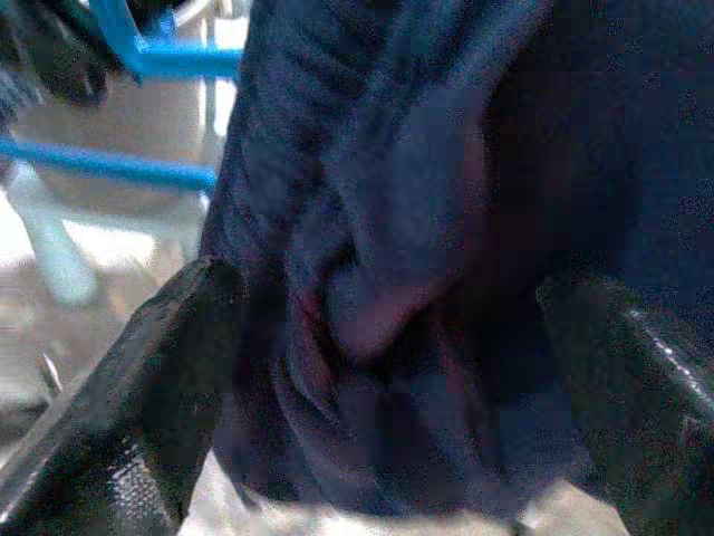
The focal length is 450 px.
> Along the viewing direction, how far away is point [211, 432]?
78 mm.
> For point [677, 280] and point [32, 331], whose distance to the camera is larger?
Point [32, 331].
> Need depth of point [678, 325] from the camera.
70 mm.
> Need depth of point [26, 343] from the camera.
844 mm.
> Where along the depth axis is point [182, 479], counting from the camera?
68 mm.
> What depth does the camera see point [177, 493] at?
67 mm.
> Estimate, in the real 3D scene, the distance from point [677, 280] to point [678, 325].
32 mm.
